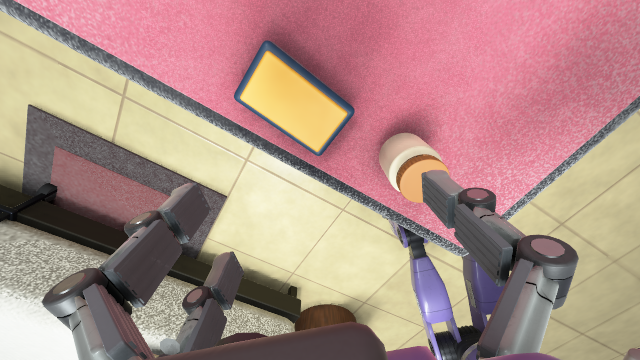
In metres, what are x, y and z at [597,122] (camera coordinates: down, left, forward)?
(-0.091, -0.440, 0.385)

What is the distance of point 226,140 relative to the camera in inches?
47.33

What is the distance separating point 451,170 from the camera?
42.1 cm

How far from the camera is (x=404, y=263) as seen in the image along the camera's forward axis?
1.608m

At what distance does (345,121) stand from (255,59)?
0.465 ft

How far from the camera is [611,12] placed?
1.043ft

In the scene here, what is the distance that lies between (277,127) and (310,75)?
0.084 m

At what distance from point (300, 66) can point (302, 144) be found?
4.11 inches

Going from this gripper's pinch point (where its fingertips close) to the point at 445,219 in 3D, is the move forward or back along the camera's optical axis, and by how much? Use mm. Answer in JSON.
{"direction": "back", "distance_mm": 27}

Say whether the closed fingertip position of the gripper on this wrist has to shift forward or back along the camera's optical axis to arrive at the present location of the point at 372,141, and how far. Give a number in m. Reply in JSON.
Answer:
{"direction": "forward", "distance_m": 0.241}

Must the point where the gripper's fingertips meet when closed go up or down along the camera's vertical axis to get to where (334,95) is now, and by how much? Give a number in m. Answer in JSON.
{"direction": "up", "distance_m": 0.133}

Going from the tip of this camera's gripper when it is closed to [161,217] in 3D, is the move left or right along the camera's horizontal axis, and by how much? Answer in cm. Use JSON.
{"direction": "left", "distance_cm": 7.5}

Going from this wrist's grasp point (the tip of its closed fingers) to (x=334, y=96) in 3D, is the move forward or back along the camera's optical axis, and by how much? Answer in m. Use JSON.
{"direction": "forward", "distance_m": 0.176}

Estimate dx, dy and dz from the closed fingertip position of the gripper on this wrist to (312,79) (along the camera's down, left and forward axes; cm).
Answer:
(-15.0, 1.0, 16.5)

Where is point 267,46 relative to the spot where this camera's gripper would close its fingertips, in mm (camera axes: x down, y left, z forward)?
(-183, 65, 147)

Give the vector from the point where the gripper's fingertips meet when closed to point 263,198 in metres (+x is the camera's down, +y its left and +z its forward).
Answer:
(0.085, 0.316, 1.207)

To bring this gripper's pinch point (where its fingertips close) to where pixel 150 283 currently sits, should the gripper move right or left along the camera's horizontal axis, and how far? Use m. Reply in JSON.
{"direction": "left", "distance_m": 0.067}

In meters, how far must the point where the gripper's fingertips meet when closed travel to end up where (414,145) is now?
0.230

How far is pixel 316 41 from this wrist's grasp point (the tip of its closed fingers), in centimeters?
27.0

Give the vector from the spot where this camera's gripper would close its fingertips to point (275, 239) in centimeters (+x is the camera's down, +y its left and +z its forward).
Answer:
(34.8, 27.4, 134.5)
